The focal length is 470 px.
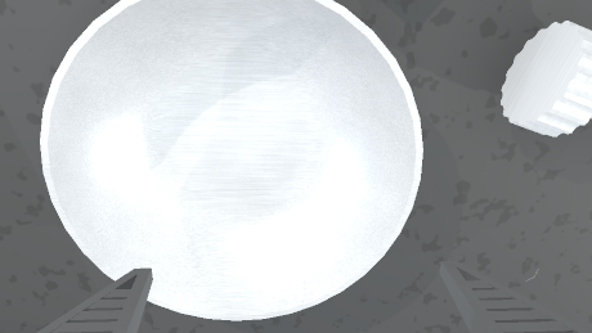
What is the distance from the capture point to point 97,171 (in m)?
0.216

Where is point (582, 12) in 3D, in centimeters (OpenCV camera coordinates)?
(13.6, -7.3, 22.8)

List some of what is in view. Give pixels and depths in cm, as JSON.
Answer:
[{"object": "bowl", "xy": [232, 144], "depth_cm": 23.9}, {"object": "bolt", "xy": [578, 86], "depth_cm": 19.4}]

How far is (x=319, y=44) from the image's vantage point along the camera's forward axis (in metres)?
0.204

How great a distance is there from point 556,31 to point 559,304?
0.600ft

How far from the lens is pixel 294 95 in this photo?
0.756ft

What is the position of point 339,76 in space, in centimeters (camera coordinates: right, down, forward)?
(1.9, -4.1, 21.5)

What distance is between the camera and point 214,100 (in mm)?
229

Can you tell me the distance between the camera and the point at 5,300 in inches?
10.78

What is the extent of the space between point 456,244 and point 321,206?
0.091m

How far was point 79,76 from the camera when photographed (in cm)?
18.5

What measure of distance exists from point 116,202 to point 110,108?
0.153 feet

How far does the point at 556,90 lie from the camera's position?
199 mm

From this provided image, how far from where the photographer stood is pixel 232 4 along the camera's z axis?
18.9 cm
